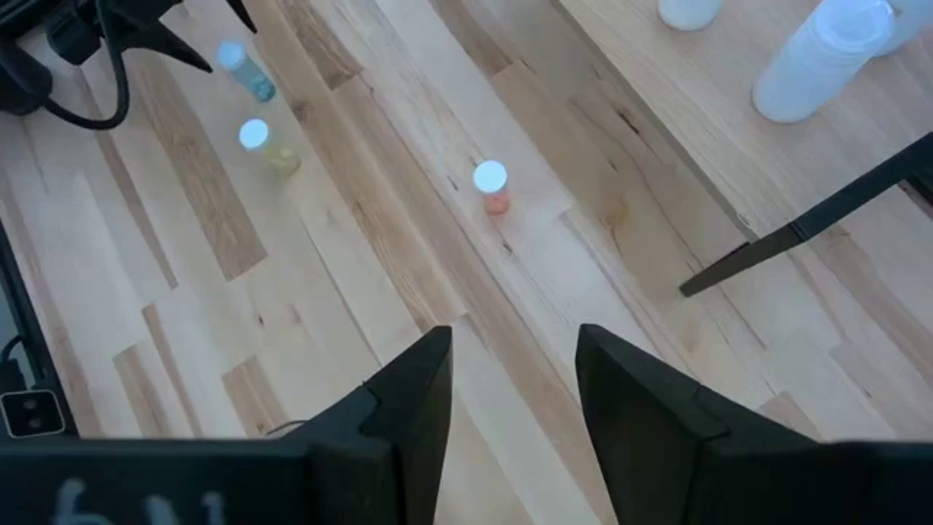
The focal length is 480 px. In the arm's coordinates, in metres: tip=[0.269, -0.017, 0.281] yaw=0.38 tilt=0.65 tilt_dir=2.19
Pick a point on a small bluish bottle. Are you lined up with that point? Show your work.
Small bluish bottle: pixel (235, 60)
Where the gripper would land if lowered vertically: (547, 380)
Error right in the image ≈ -0.261 m
Error up in the image ≈ 0.277 m
Image right, in the arm's axes = (cos(yaw), sin(yaw)) = (cos(0.38), sin(0.38)) = (0.929, 0.371)
Image up, in the arm's axes = (-sin(yaw), cos(yaw)) = (-0.371, 0.929)
Move = error right · image right + error up · image up = -0.261 · (0.929, 0.371) + 0.277 · (-0.371, 0.929) = (-0.345, 0.161) m
Target = tip + move = (0.269, -0.017) + (-0.345, 0.161) = (-0.076, 0.144) m
Length of the move = √((-0.345)² + 0.161²) = 0.381 m
Lined up (within 0.02 m)? 0.381 ≥ 0.02, so no
